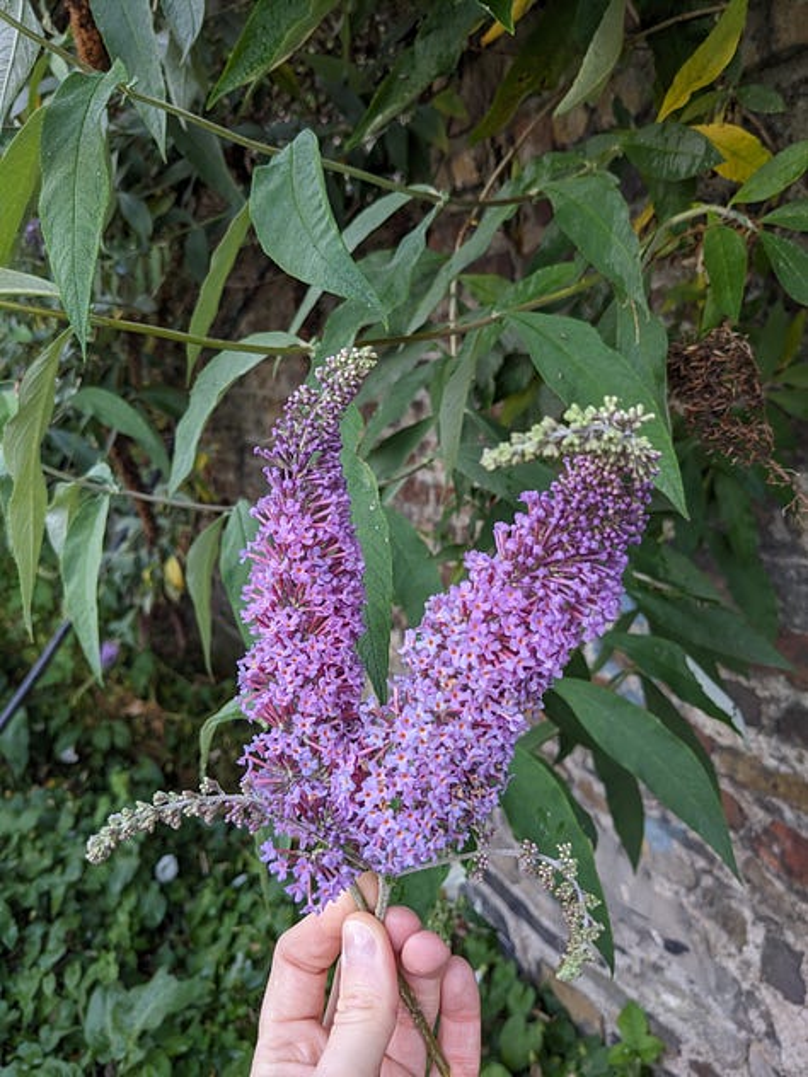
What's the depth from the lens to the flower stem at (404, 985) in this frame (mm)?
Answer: 500
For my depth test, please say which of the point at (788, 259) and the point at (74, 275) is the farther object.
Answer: point at (788, 259)
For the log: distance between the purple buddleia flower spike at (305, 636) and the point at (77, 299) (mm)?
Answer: 139
